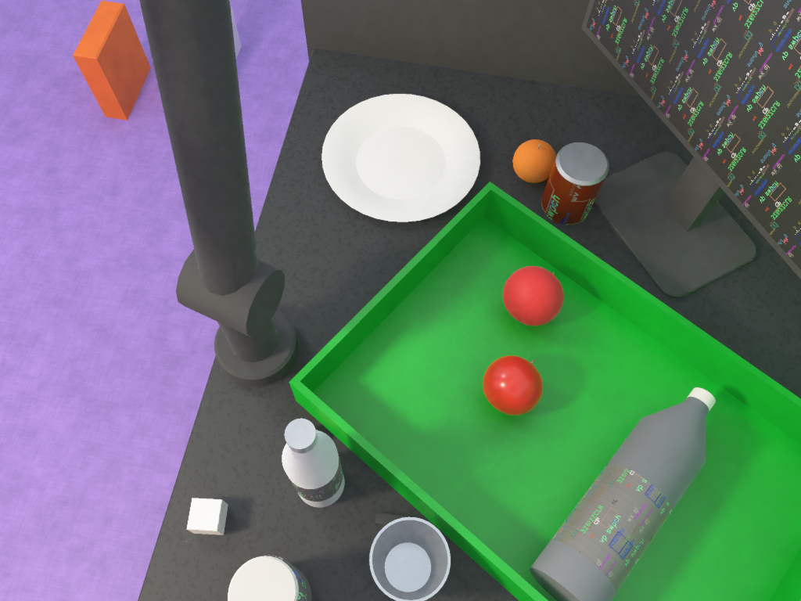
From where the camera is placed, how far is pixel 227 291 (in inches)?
29.24

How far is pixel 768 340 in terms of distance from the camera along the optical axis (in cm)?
97.5

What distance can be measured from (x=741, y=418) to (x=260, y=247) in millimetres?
702

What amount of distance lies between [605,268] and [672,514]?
1.056 feet

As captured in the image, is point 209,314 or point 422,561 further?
point 422,561

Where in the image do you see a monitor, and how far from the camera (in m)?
(724, 121), 0.865 m

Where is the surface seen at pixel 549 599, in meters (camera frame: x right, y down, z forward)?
(0.175, 0.350, 0.822)

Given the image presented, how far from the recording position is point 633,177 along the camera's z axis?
3.549 ft

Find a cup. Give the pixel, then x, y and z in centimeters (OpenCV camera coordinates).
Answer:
(410,559), at (1.2, 31.0, 83.7)

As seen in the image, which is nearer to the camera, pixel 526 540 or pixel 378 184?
pixel 526 540

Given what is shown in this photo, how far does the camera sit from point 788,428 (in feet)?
2.96

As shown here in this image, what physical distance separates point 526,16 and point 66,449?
4.322 feet

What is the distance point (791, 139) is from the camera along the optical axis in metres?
0.79

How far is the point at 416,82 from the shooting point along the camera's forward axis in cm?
117.1

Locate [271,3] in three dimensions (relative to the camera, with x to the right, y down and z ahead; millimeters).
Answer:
(-404, -933, 2201)

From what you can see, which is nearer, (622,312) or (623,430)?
(623,430)

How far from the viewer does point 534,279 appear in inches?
36.07

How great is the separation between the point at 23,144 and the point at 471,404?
1632 millimetres

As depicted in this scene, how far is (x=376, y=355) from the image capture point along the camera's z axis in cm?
95.2
